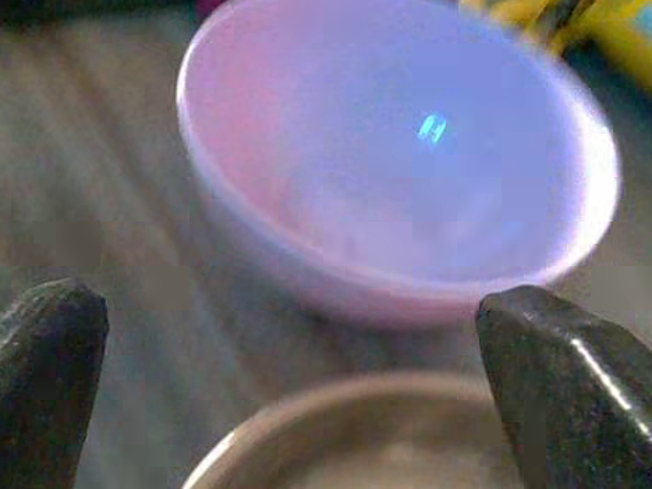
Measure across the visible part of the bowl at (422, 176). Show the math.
True size ≈ 13.5 cm
Endpoints: (194, 37), (572, 268)
Apparent size = √((572 − 194)² + (268 − 37)²) = 443 px
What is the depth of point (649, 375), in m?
0.065
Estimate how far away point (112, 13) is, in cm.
27.9
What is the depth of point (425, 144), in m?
0.228
